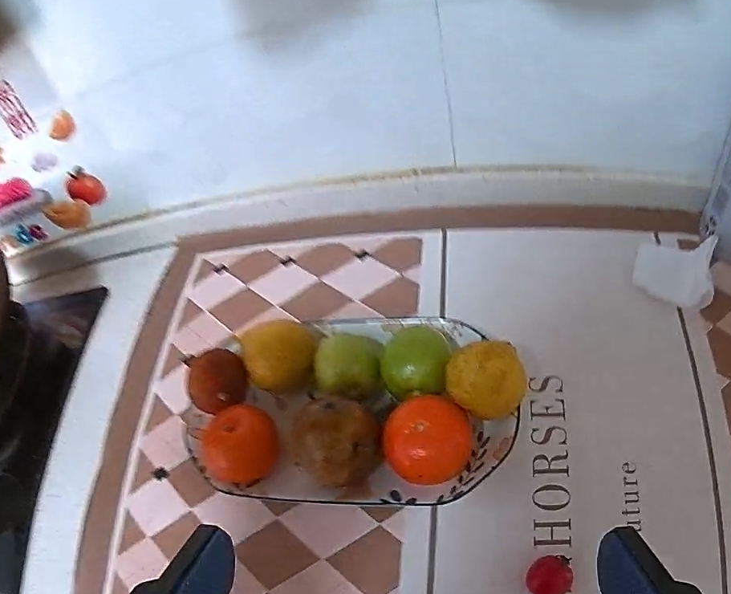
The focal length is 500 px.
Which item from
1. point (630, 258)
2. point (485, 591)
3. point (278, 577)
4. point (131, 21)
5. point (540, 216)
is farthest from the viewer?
point (540, 216)

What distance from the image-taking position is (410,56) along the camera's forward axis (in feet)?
1.332

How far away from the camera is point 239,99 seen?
457 mm

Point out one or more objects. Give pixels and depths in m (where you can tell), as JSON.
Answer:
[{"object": "brown pear", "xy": [335, 442], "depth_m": 0.319}, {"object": "glass plate", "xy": [498, 456]}, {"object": "crumpled tissue", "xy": [675, 271], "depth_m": 0.408}]

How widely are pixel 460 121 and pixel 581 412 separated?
29.2 centimetres

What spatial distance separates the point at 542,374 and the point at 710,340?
6.65 inches

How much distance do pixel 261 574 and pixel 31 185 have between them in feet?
1.851

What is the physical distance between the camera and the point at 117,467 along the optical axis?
0.421 metres

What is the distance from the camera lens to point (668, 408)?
1.119ft

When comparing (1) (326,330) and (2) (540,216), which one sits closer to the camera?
(1) (326,330)

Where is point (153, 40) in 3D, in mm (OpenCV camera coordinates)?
(-203, -253, 398)

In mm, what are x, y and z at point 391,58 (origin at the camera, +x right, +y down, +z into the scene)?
(18, -217, 411)

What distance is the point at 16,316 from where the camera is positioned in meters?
0.496

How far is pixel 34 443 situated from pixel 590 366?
58.8 cm

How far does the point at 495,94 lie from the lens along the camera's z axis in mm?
425

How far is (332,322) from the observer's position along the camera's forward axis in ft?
1.431

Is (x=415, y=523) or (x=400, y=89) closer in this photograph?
(x=415, y=523)

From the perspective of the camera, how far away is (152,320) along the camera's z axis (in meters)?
0.530
